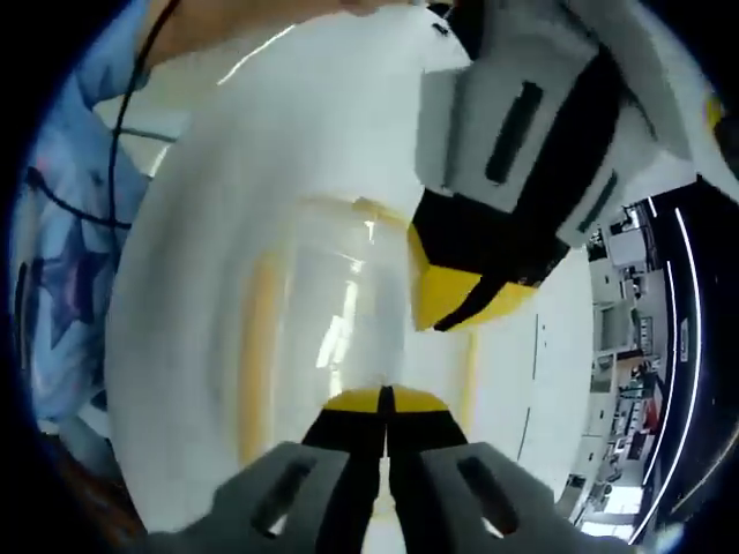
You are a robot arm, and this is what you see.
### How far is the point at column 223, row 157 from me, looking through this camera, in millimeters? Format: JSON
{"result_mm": 166}

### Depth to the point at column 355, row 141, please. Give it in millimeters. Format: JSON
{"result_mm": 243}

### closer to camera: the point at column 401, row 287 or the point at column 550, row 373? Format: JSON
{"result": "point at column 401, row 287"}

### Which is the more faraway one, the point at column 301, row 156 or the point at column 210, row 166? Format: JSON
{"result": "point at column 301, row 156"}

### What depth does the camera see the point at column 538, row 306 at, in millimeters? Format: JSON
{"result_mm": 390}

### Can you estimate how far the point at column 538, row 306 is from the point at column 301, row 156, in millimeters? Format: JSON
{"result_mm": 450}

